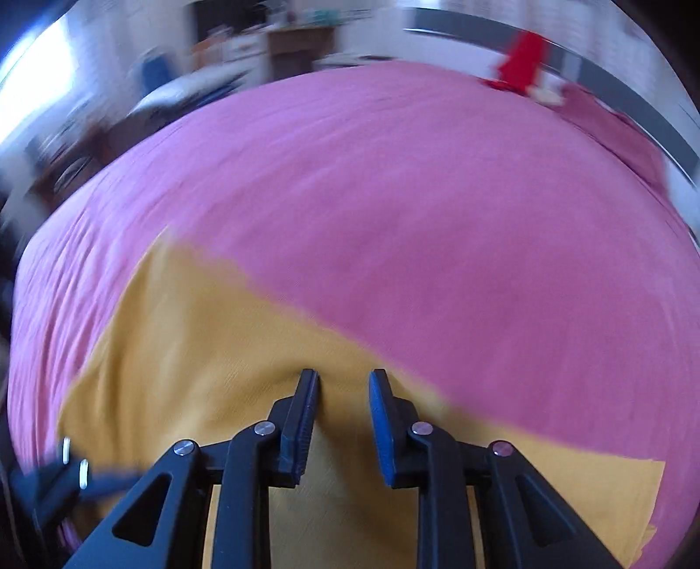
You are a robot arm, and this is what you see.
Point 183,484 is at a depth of 4.7 centimeters.
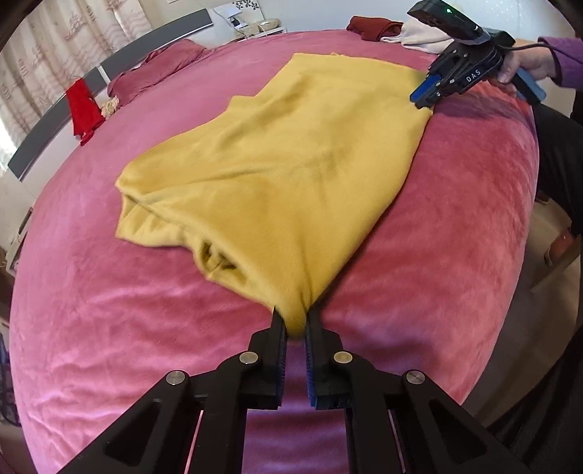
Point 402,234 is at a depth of 15.1 centimeters.
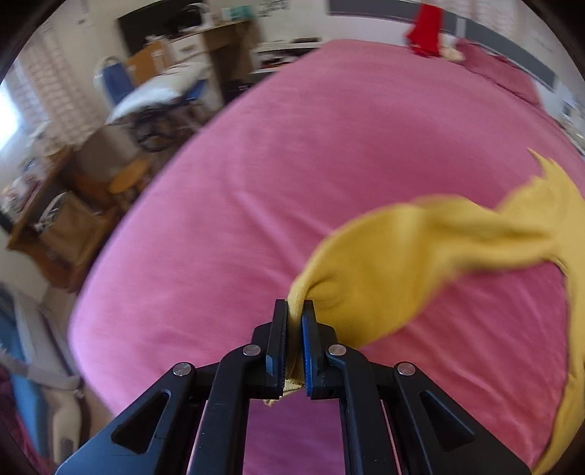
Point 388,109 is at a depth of 31.3 centimeters.
